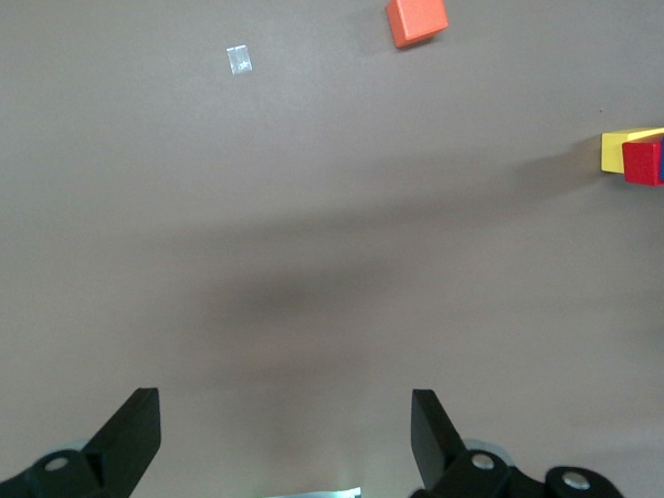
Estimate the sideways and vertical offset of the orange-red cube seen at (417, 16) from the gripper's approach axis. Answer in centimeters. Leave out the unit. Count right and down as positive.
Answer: 12.3, -27.6
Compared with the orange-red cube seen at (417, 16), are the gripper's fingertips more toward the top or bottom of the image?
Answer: bottom
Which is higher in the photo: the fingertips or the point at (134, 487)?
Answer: the fingertips
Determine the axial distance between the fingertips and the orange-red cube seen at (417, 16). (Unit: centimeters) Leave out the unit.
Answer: 32.7
